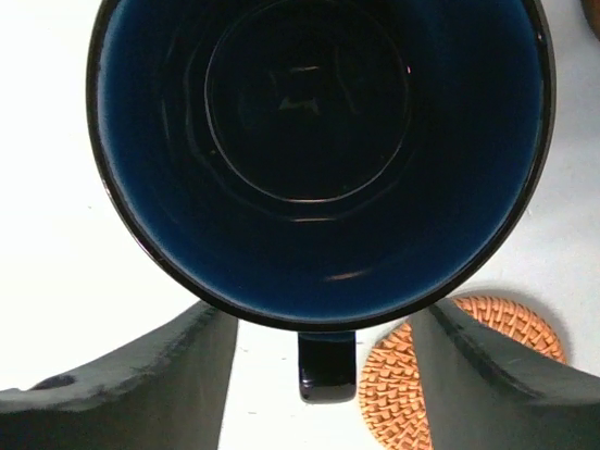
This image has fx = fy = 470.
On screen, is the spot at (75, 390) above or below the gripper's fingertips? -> Below
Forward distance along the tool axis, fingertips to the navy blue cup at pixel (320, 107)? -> About 0.043 metres
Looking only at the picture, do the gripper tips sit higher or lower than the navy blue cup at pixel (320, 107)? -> Lower
